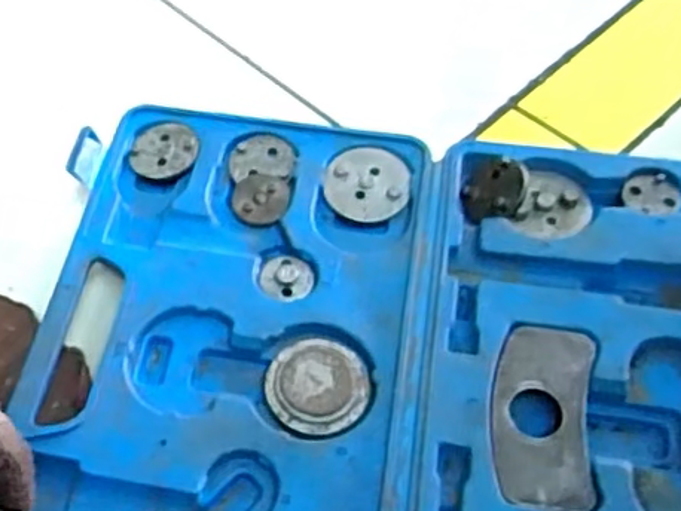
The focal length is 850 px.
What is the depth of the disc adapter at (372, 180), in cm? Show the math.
Endpoints: (322, 185), (410, 185)
Actual size: about 5.3 cm
Size in pixels = 410 - 322 = 88 px
Distance = focal length * actual size / size in pixels = 850 * 5.3 / 88 = 51.2 cm
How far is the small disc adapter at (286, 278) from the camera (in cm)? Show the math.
Endpoints: (257, 278), (315, 278)
Actual size: about 3.3 cm
Size in pixels = 315 - 257 = 58 px
Distance = focal length * actual size / size in pixels = 850 * 3.3 / 58 = 48.4 cm
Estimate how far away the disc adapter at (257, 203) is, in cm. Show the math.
Endpoints: (230, 200), (290, 200)
Actual size: about 3.6 cm
Size in pixels = 290 - 230 = 60 px
Distance = focal length * actual size / size in pixels = 850 * 3.6 / 60 = 51.0 cm
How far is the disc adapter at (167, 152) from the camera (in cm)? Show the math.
Endpoints: (129, 151), (198, 151)
Actual size: about 4.4 cm
Size in pixels = 198 - 129 = 69 px
Distance = focal length * actual size / size in pixels = 850 * 4.4 / 69 = 54.2 cm
